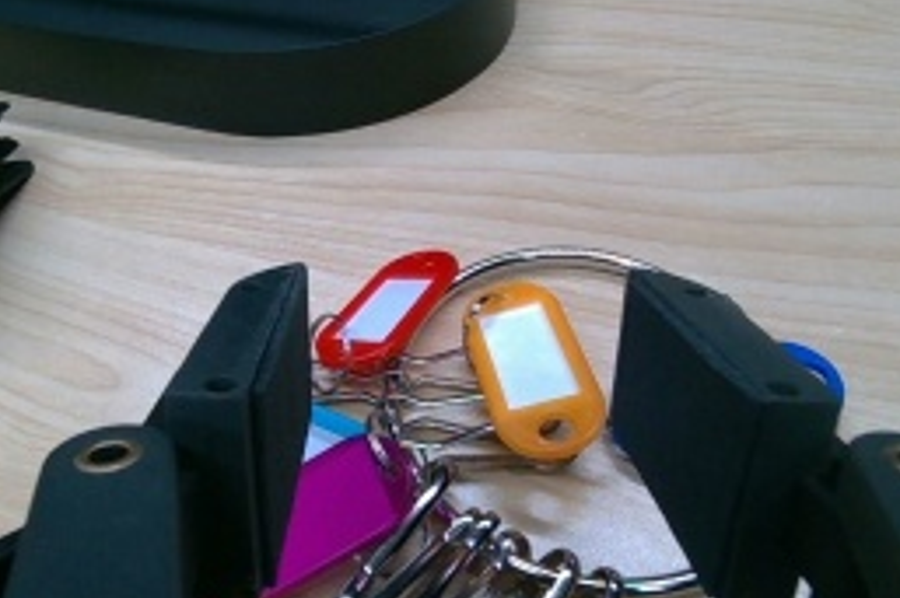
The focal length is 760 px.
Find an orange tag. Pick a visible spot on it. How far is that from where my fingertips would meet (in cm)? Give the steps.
Where the fingertips would meet: pixel (461, 344), depth ≈ 11.2 cm
Orange tag: pixel (541, 386), depth ≈ 15.0 cm
Forward = object depth − fingertip depth = 15.0 − 11.2 = 3.8 cm
Right of the fingertips ≈ 1.9 cm
Down from the fingertips ≈ 1.0 cm
Straight-line distance = √(forward² + right² + down²) = √(3.8² + 1.9² + 1.0²) = 4.4 cm
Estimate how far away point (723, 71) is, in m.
0.249
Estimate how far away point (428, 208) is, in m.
0.213
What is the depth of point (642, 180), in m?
0.215
